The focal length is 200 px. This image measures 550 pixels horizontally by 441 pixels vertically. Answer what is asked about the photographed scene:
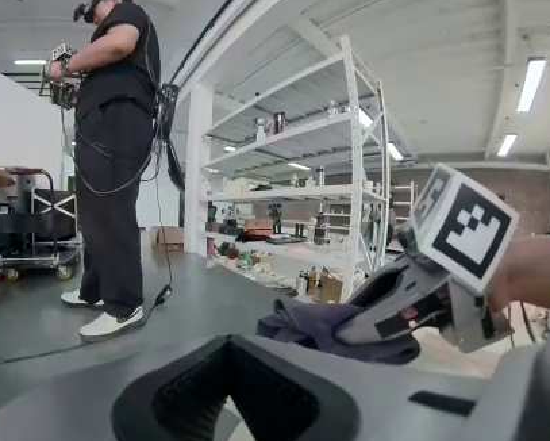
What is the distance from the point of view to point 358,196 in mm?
1117

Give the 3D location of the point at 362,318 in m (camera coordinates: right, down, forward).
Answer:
(0.087, 0.091, 0.183)

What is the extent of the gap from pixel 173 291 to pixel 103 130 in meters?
1.072

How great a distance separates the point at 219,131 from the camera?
2.317 meters

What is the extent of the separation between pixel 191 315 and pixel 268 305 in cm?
47.6

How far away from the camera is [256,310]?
1.105 m

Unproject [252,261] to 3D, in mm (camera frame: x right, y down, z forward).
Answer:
(-269, 501, 2436)

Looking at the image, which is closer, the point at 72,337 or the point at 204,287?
the point at 72,337

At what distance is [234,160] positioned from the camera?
215.0cm

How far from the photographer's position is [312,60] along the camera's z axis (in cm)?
239.5

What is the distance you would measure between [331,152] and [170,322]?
1.846 metres

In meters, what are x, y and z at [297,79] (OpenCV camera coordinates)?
(0.207, -1.031, 1.375)

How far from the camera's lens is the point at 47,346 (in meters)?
0.394

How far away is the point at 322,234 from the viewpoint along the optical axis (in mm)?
1809

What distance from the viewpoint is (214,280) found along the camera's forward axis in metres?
1.534

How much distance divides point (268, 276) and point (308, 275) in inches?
17.85

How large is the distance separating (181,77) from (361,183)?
3.086 m

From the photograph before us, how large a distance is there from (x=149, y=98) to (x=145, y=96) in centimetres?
2.3

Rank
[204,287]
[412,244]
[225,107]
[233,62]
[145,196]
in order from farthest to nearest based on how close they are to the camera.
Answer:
[145,196], [225,107], [233,62], [204,287], [412,244]

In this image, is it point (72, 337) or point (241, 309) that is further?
point (241, 309)

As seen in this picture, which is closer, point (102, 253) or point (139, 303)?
point (102, 253)

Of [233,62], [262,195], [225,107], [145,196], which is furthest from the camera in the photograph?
[145,196]

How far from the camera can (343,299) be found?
1.142m
